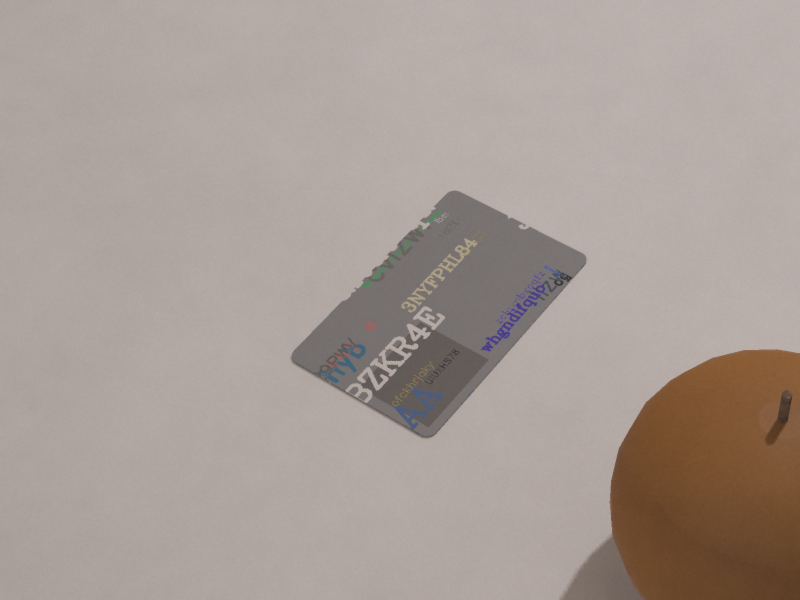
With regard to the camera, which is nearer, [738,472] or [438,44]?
[738,472]

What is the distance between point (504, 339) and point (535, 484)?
0.175ft

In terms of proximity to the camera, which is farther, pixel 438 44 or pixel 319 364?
pixel 438 44

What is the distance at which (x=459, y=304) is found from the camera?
55.9 cm

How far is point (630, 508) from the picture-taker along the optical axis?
1.469ft

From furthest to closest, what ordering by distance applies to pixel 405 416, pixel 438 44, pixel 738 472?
pixel 438 44 → pixel 405 416 → pixel 738 472

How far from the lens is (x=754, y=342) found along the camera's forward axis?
0.544m

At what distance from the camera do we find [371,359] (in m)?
0.547

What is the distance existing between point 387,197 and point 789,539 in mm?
213

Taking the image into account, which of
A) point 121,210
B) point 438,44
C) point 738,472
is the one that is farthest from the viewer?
point 438,44

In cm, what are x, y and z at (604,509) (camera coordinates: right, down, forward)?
(5.8, 5.9, 50.9)

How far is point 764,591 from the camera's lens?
1.403 feet

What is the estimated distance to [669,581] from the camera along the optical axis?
1.445 ft

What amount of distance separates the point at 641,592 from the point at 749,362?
0.212 feet

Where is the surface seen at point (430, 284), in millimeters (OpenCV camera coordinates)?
(10, -5, 565)

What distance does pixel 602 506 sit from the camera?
0.509 meters

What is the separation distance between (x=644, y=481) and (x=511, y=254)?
0.142 m

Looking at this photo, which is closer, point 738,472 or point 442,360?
point 738,472

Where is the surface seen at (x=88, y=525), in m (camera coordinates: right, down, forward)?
(-0.089, 0.065, 0.514)

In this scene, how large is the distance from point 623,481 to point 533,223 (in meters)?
0.146

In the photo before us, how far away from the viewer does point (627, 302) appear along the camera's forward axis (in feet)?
1.827

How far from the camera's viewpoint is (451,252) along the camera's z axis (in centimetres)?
57.3

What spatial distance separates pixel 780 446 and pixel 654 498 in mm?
33
